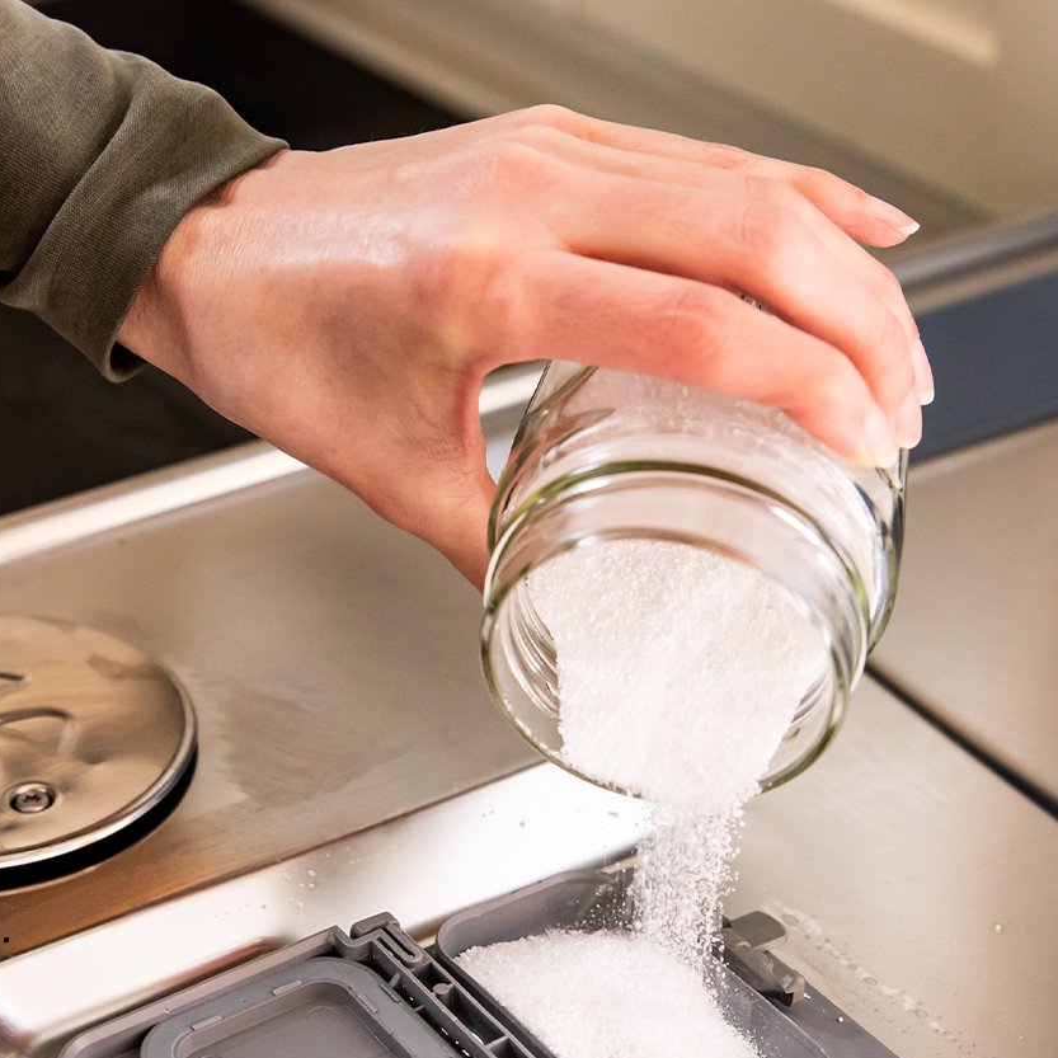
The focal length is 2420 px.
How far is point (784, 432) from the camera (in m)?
0.428
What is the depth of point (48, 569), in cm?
59.6
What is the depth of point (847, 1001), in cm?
47.7
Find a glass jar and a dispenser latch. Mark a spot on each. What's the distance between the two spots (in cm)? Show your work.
Glass jar: pixel (695, 503), depth ≈ 40.7 cm
Dispenser latch: pixel (758, 959), depth ≈ 47.6 cm
Offset in the image plane ≈ 8.8 cm
Depth offset = 47.6 - 40.7 = 6.9 cm
Distance = √(offset in the image plane² + depth offset²) = √(8.8² + 6.9²) = 11.2 cm
